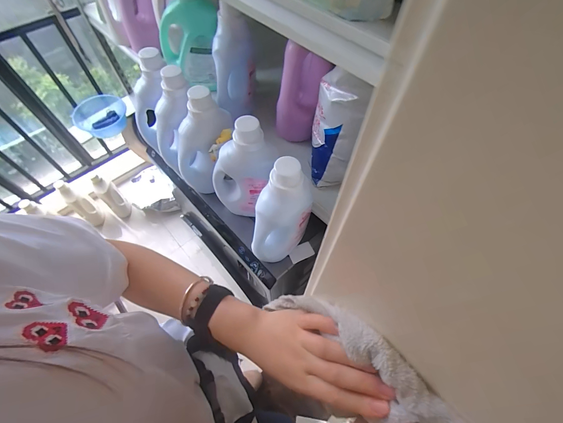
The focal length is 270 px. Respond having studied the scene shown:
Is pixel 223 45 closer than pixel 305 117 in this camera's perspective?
Yes

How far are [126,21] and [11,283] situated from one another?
114.0 centimetres

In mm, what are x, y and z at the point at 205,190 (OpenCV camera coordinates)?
(-214, -58, 758)

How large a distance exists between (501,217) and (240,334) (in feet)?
1.565

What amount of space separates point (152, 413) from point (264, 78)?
2.741 ft

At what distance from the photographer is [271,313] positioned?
341 mm

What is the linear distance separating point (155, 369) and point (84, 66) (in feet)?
6.000

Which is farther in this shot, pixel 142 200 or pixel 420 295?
pixel 142 200

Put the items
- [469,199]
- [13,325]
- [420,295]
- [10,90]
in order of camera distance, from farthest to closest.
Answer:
[10,90], [420,295], [469,199], [13,325]

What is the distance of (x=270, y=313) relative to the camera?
340 millimetres

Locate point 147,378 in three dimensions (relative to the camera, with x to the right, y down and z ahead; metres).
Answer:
(-0.125, 0.156, 0.254)

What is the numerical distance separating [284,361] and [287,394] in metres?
1.092

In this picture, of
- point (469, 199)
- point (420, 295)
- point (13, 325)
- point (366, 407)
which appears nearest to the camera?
point (13, 325)

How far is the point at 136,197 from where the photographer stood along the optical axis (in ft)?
5.647

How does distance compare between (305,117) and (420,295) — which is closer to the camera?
(420,295)

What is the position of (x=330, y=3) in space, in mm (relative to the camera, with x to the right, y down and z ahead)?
(57, -243, 317)

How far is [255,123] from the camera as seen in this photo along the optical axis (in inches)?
20.01

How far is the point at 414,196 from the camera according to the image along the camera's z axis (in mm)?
526

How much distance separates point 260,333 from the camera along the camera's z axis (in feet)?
1.064

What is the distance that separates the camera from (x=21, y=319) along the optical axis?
0.205 metres

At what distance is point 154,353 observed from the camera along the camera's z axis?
28.7 cm

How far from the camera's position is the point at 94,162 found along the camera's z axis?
1.810 metres

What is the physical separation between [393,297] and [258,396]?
966 millimetres
